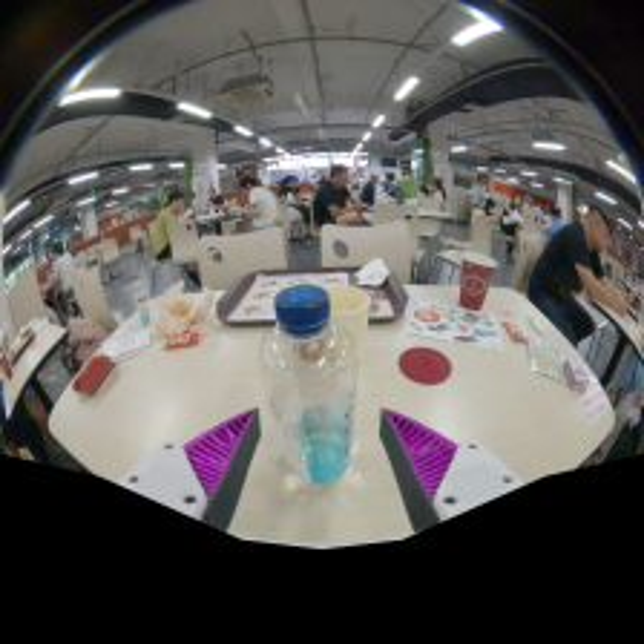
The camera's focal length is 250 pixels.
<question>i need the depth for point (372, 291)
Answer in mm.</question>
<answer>About 606 millimetres from the camera.</answer>
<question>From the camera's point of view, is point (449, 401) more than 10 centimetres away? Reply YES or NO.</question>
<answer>YES</answer>
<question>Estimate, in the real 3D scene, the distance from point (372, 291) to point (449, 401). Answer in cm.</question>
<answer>35.5 centimetres or so.</answer>
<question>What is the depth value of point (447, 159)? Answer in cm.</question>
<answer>505.1 centimetres from the camera.</answer>
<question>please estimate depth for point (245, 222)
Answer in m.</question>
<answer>The camera is 2.848 metres from point (245, 222).</answer>
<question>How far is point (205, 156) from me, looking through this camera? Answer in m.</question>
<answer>The camera is 5.014 metres from point (205, 156).</answer>
